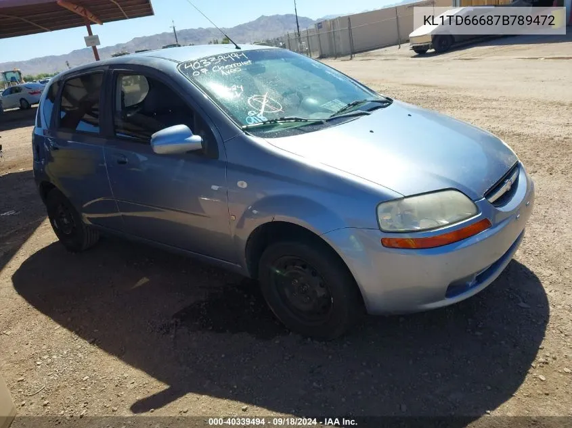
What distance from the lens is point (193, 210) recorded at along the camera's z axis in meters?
3.28

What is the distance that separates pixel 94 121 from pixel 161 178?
1.02 metres

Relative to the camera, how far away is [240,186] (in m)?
2.95

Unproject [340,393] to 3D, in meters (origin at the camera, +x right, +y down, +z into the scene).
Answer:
(0.30, 0.98, 2.58)

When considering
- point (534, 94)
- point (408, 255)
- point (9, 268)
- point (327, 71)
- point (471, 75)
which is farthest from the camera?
point (471, 75)

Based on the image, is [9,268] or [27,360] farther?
[9,268]

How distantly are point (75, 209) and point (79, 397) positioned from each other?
2123 millimetres

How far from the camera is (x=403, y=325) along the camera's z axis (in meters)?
3.07

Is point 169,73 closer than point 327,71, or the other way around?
point 169,73

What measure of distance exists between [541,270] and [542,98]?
6.49 meters

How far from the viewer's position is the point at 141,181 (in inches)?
141

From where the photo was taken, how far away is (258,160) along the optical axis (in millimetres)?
2885

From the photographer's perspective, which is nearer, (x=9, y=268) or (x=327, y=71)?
(x=327, y=71)

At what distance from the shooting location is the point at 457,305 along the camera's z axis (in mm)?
3170

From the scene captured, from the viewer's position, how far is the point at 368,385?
8.59ft

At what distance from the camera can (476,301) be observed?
3176 mm

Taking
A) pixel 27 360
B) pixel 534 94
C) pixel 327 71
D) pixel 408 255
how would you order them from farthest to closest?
1. pixel 534 94
2. pixel 327 71
3. pixel 27 360
4. pixel 408 255

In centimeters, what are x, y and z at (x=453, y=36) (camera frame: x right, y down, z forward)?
(754, -803, 2152)

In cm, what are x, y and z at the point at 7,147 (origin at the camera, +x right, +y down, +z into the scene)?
(-774, -186, 1323)

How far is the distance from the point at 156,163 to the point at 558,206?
11.6 ft

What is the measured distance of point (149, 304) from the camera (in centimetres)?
373

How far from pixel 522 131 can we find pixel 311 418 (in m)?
5.92

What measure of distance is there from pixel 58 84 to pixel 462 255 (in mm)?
3925
